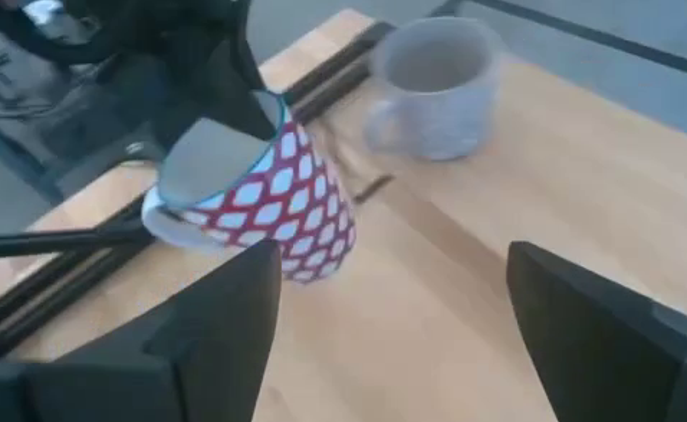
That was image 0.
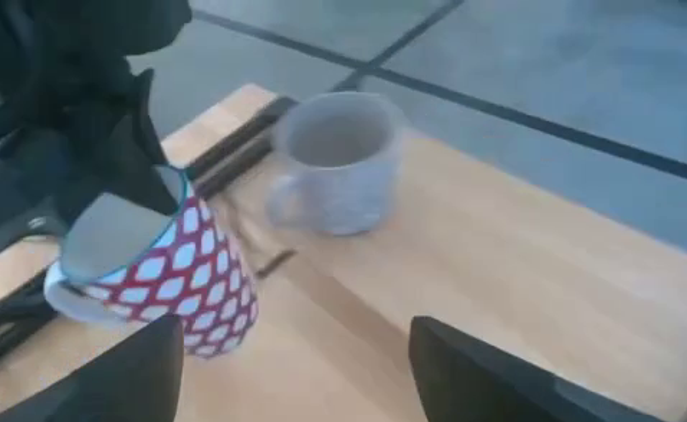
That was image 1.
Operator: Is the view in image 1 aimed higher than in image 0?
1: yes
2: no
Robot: 1
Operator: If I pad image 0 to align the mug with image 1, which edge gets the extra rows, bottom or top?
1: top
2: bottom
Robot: 1
